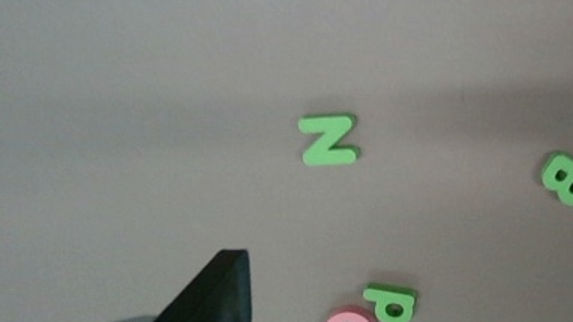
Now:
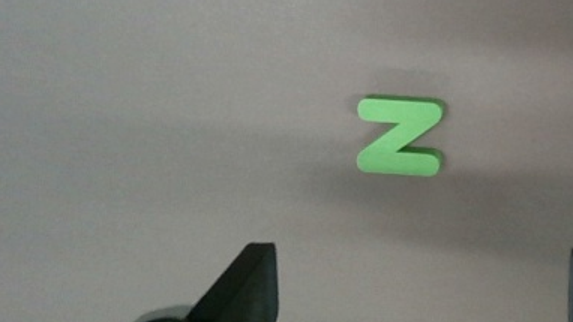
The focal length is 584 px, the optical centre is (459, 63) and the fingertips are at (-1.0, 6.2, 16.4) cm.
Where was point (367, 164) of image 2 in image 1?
[309, 161]
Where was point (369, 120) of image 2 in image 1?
[306, 132]
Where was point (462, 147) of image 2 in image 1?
[370, 142]
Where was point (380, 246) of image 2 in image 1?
[326, 212]
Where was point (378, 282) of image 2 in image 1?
[330, 236]
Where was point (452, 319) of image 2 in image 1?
[384, 256]
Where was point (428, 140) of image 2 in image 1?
[346, 140]
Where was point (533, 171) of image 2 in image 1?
[419, 151]
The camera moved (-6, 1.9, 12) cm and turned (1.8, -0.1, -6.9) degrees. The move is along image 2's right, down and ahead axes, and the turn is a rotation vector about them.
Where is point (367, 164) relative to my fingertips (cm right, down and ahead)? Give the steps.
Match in image 1: (309, 161)
Lens distortion: small
Corrected for the turn = (309, 161) rotated by (-1.8, 0.1, 6.9) degrees = (297, 161)
Disparity in x = 297 - 367 = -70 px
Pixels from centre = 297 - 459 = -162 px
Depth = (focal length · move right - pixels from centre · move ahead) / disparity = (584 · (-6) - (-162) · 12) / (-70) = (-3504 - (-1944)) / (-70) = -1560 / (-70) = 22.3 cm
Right of the camera = (x - centre x) · depth / focal length = (367 - 459) · 22.3 / 584 = -3.5 cm
Down from the camera = (y - centre y) · depth / focal length = (164 - 63) · 22.3 / 584 = 3.9 cm
From the fingertips = (right, down, depth) - fingertips = (-3.5, 3.9, 22.3) - (-1.0, 6.2, 16.4) = (-2.5, -2.3, 5.9) cm
If I closed now, would that point be between the fingertips? no
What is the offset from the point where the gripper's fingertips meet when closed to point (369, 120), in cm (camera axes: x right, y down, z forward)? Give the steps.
Match in image 1: (306, 132)
Lens distortion: small
Corrected for the turn = (306, 132) rotated by (-1.8, 0.1, 6.9) degrees = (298, 132)
Disparity in x = 298 - 369 = -71 px
Pixels from centre = 298 - 459 = -161 px
Depth = (focal length · move right - pixels from centre · move ahead) / disparity = (584 · (-6) - (-161) · 12) / (-71) = (-3504 - (-1932)) / (-71) = -1572 / (-71) = 22.1 cm
Right of the camera = (x - centre x) · depth / focal length = (369 - 459) · 22.1 / 584 = -3.4 cm
Down from the camera = (y - centre y) · depth / focal length = (120 - 63) · 22.1 / 584 = 2.2 cm
From the fingertips = (right, down, depth) - fingertips = (-3.4, 2.2, 22.1) - (-1.0, 6.2, 16.4) = (-2.4, -4.0, 5.7) cm
If I closed now, would that point be between the fingertips? no
